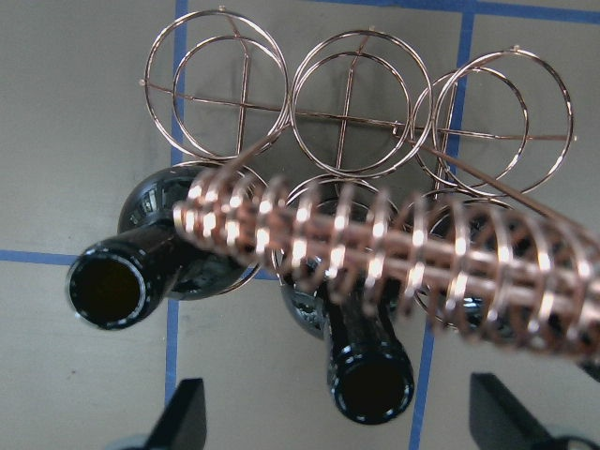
What distance lies between the bottle at (122, 277) and the tips of the gripper? I need it in inches. Number only.

3.3

